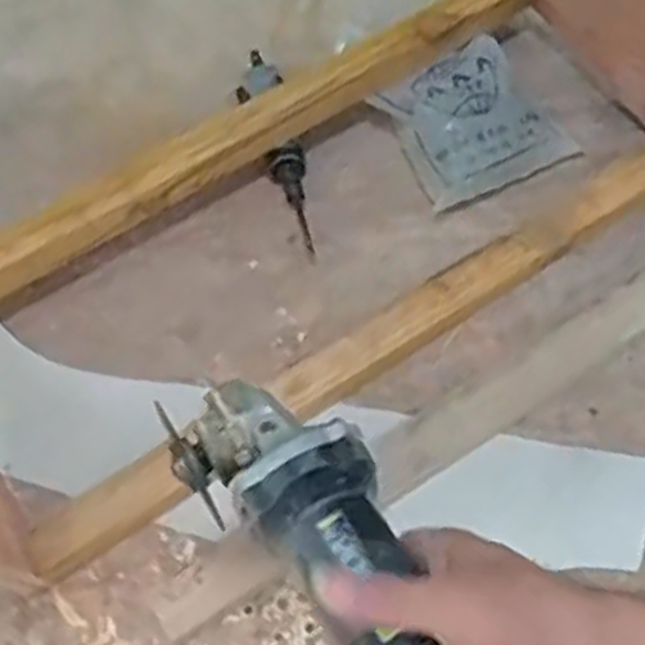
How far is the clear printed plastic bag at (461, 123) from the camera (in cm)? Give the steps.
Edges: (433, 210), (567, 135)
Real size ≈ 15.9 cm
Size in the image = √((567 − 433)² + (210 − 135)²) = 154 px
Focal length ≈ 880 px
Depth = focal length × real size / size in the image = 880 × 15.9 / 154 = 90.9 cm
